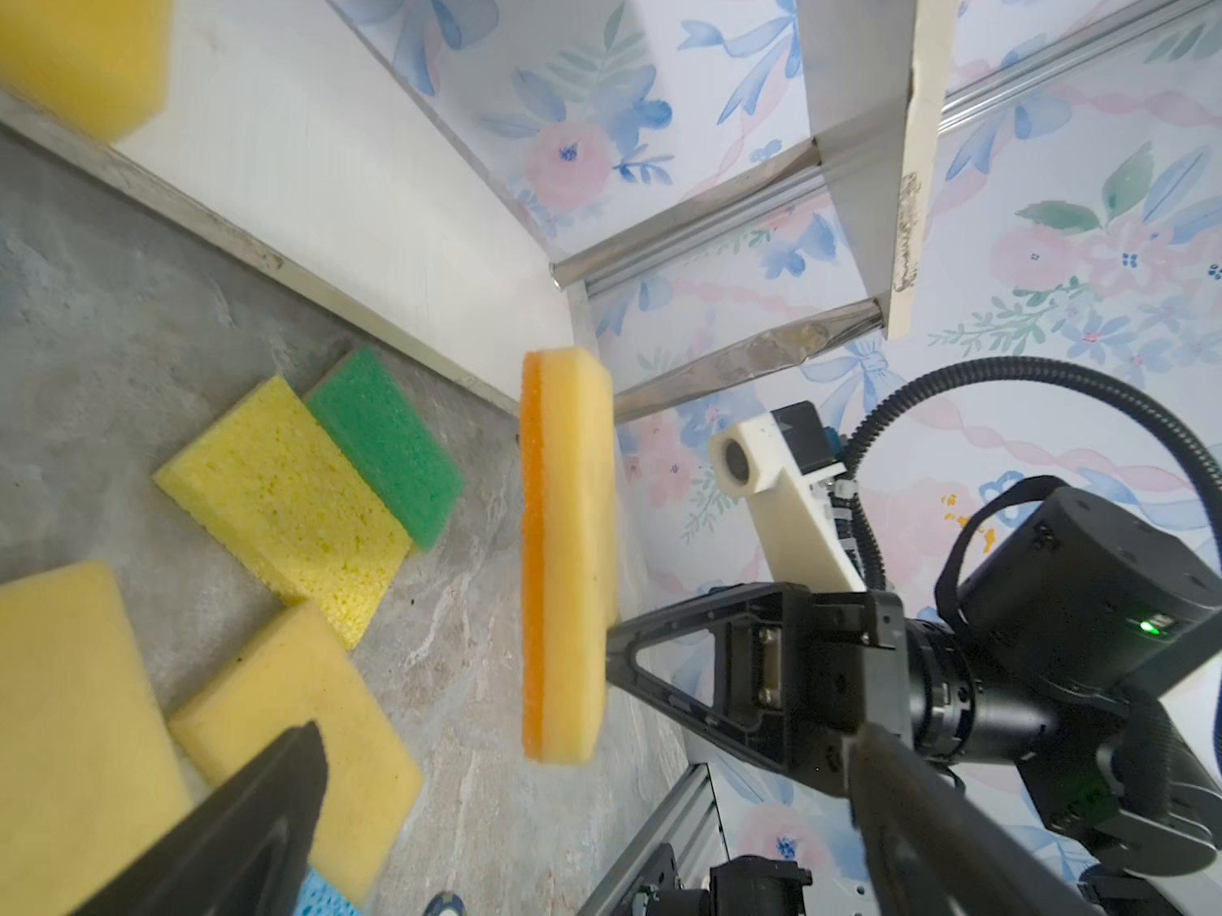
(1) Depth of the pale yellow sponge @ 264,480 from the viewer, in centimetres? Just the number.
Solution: 26.9
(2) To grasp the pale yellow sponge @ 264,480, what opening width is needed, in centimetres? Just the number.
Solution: 7.4
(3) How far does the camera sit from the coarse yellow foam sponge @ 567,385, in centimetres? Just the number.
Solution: 16.6
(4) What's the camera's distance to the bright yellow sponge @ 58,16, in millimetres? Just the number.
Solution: 164
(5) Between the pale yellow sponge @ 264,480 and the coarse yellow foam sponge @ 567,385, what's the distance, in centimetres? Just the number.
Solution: 18.7
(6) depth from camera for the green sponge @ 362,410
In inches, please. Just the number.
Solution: 13.2
